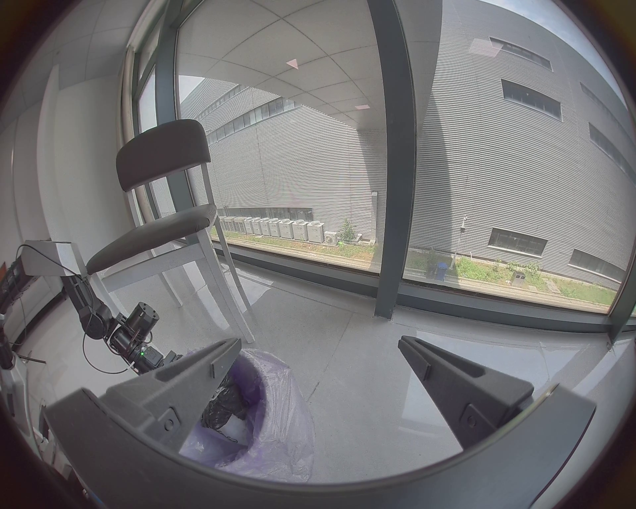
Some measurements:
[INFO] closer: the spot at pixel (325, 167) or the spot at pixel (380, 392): The spot at pixel (380, 392).
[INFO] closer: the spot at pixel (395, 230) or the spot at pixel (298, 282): The spot at pixel (395, 230).
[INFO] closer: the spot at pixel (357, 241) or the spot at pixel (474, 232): The spot at pixel (474, 232).
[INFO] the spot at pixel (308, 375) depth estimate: 42.9 centimeters.
